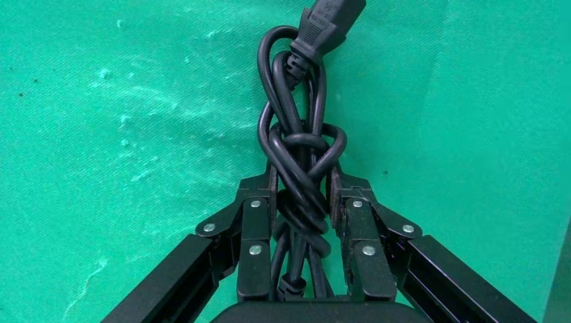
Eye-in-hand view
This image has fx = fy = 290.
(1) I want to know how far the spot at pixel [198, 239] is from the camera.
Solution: about 10.3 cm
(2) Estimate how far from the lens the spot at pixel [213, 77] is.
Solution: about 18.0 cm
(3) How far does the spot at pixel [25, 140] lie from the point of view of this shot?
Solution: about 18.0 cm
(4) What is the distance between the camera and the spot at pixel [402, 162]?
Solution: about 19.1 cm
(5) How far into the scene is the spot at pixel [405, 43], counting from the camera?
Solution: about 18.2 cm
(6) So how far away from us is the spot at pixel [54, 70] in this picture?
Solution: about 17.6 cm
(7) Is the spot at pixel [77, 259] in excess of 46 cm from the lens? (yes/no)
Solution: no
